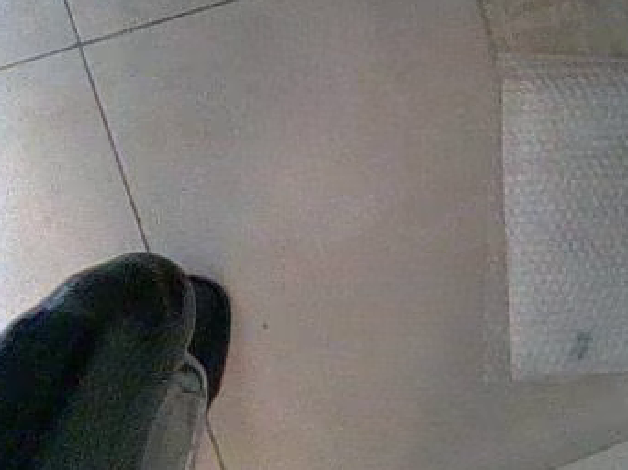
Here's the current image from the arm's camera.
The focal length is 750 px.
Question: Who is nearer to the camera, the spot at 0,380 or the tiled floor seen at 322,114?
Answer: spot at 0,380

